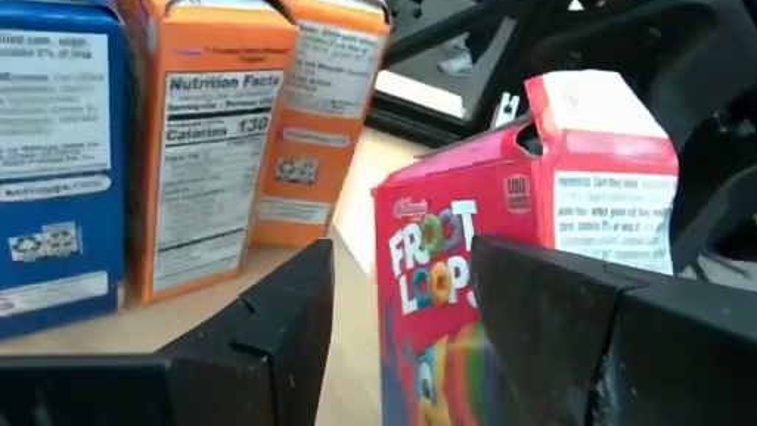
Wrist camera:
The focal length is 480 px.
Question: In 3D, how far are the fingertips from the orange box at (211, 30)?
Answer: The fingertips are 7.7cm from the orange box at (211, 30).

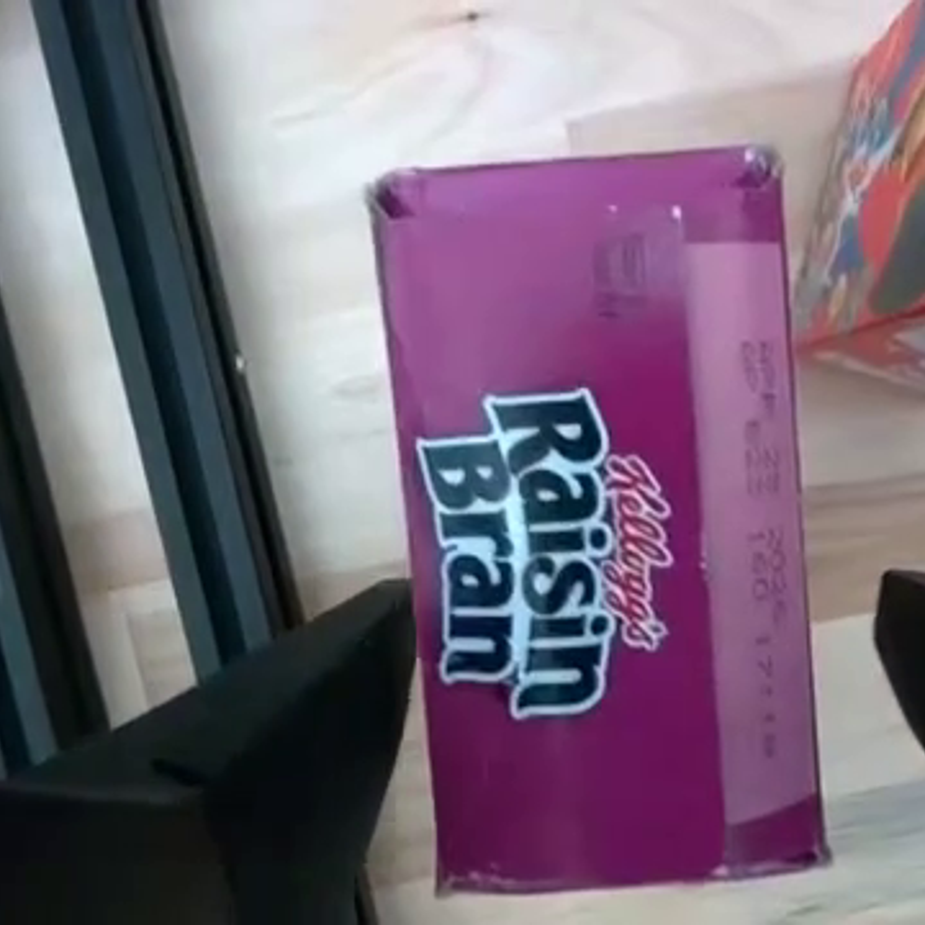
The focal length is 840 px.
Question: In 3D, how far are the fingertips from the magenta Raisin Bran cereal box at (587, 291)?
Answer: The fingertips are 4.9cm from the magenta Raisin Bran cereal box.

